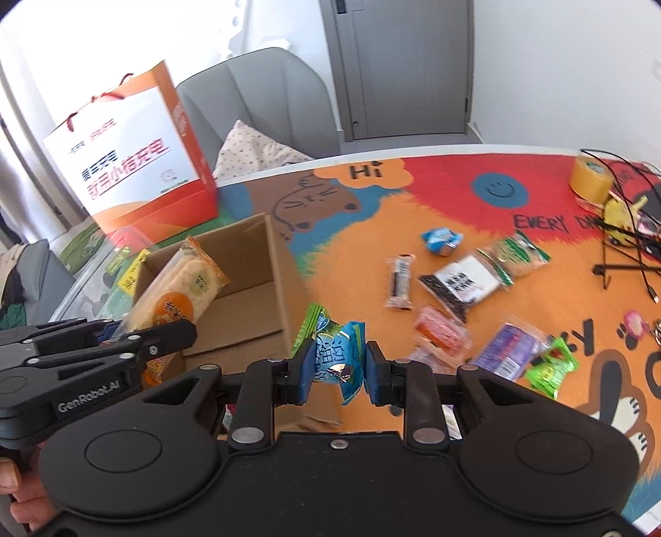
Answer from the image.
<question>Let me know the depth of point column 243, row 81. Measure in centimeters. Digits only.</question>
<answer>75.5</answer>
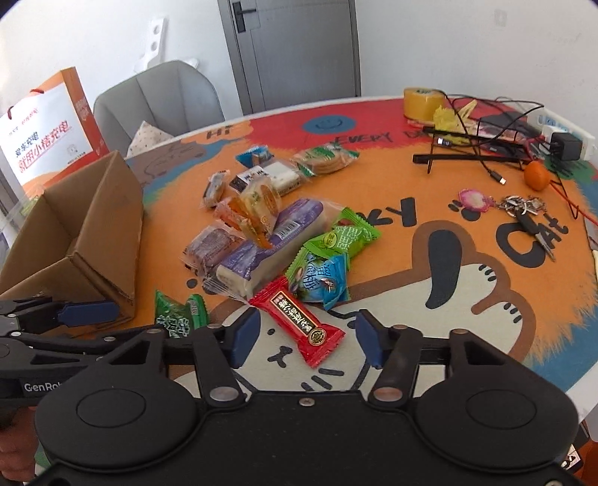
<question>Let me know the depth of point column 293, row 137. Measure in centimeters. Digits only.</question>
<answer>43.6</answer>
